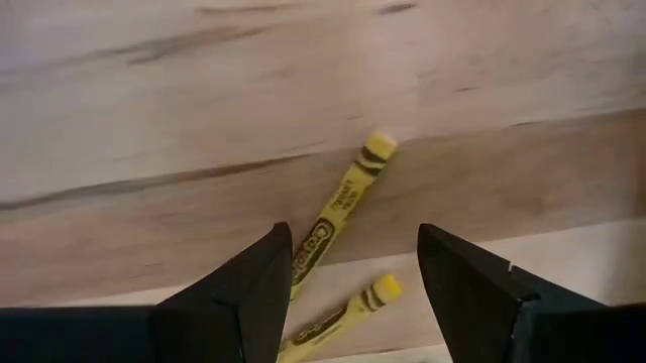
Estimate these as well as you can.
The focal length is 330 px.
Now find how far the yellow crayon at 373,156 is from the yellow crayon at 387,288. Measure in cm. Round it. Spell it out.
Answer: five centimetres
